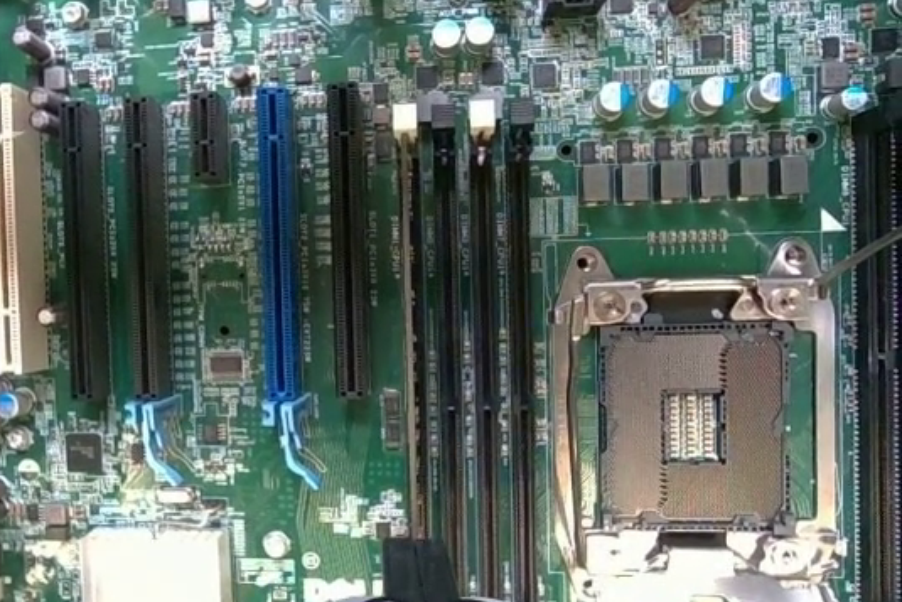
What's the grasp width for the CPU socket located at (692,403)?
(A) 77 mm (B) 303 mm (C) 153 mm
(A) 77 mm
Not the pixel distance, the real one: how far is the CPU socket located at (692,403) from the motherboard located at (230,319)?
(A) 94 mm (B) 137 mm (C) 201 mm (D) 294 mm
(B) 137 mm
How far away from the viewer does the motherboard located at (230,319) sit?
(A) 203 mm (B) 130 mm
(A) 203 mm
